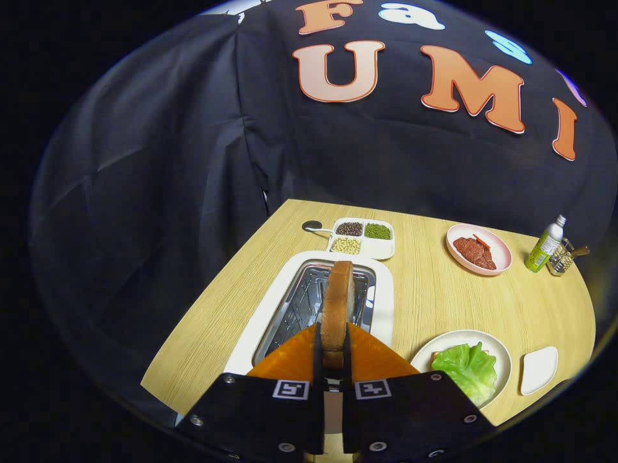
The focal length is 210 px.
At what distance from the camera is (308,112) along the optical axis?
696 mm

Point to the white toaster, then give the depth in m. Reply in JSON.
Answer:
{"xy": [383, 301], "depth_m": 0.181}

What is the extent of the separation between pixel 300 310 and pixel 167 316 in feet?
2.982

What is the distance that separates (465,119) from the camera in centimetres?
43.7

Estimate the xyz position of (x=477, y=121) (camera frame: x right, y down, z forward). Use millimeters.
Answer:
(516, -419, 416)

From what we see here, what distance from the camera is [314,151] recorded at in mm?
798

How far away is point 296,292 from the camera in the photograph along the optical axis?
21.5cm

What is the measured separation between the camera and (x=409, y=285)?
0.383 m

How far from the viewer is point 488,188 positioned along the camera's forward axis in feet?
1.744

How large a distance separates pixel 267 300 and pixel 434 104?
2.434 ft

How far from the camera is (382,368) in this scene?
7.5 cm

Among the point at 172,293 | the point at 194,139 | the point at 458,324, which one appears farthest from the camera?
the point at 172,293

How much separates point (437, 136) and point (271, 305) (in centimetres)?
72.0

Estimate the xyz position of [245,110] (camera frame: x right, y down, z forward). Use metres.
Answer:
(-0.288, -0.593, 0.732)

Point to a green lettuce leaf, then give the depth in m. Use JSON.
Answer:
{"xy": [466, 372], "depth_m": 0.171}

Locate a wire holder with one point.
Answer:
[562, 258]

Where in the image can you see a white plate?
(495, 350)

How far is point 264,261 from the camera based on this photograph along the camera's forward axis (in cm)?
48.9

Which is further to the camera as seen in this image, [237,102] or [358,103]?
[237,102]

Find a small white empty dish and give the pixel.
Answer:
(539,370)

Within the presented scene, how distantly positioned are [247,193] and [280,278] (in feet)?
2.610

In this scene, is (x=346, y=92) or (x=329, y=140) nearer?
(x=346, y=92)

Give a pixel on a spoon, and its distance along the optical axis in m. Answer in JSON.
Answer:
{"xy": [314, 227], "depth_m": 0.589}
